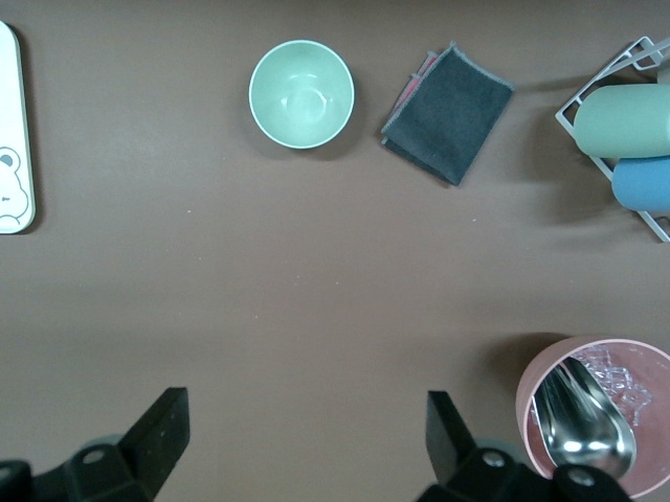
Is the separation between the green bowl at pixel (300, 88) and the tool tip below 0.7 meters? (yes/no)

Yes

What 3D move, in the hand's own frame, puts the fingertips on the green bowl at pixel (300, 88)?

Left by 0.031 meters, up by 0.222 meters, forward by 0.364 meters

